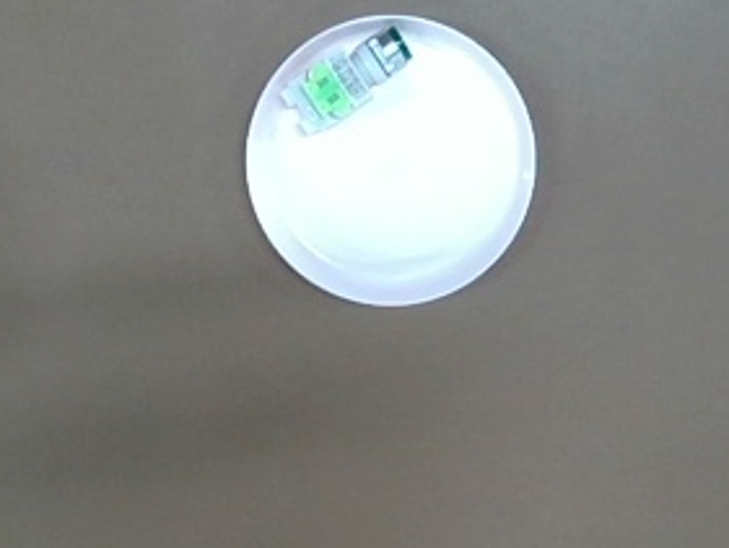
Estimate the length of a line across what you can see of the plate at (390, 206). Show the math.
Real span: about 18.5 cm
Edge pixels: (247, 161), (535, 161)
Span in pixels = 535 - 247 = 288 px
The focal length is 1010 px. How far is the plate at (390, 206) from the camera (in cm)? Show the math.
Distance = focal length * real span / span in pixels = 1010 * 18.5 / 288 = 64.9 cm
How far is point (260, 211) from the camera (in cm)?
65.0
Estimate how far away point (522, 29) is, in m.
0.643
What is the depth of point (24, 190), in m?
0.668
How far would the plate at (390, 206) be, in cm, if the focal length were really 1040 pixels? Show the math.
Distance = focal length * real span / span in pixels = 1040 * 18.5 / 288 = 66.8 cm
